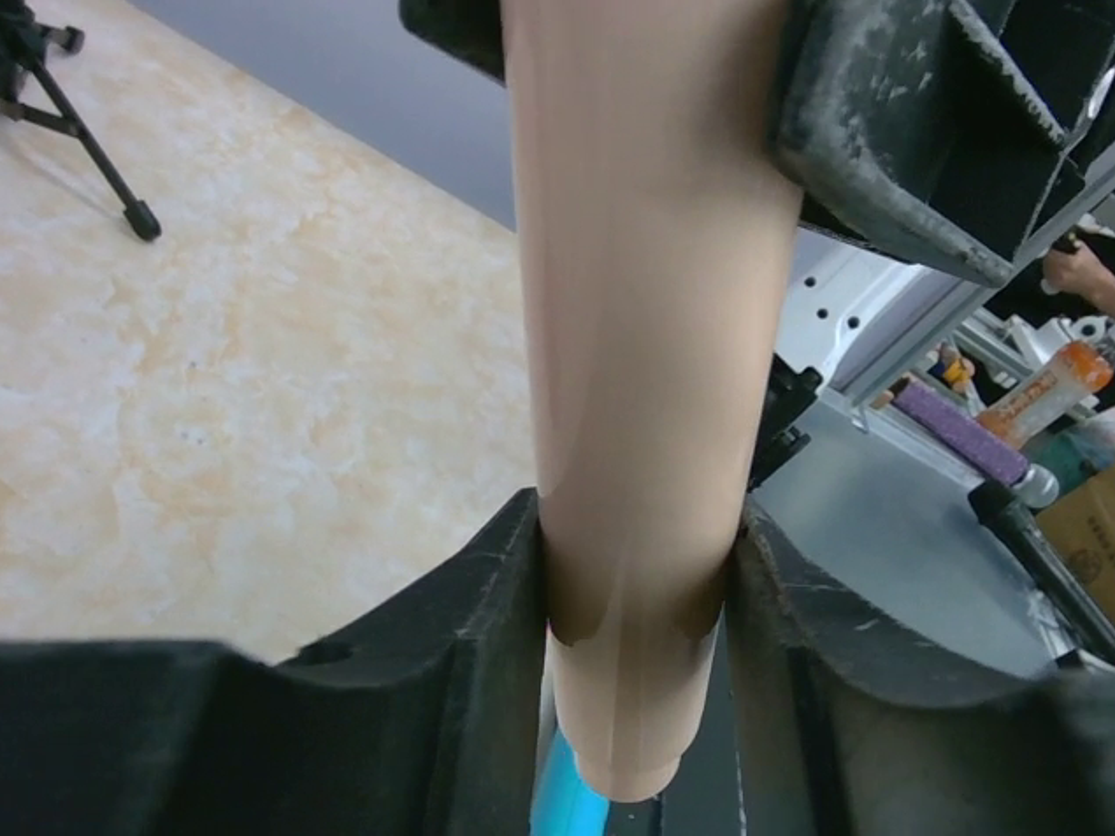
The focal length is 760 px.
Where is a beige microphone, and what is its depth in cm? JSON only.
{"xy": [661, 204], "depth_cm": 7.6}
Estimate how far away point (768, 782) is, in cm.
9.0
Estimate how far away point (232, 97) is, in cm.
58.7
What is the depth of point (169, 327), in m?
0.420
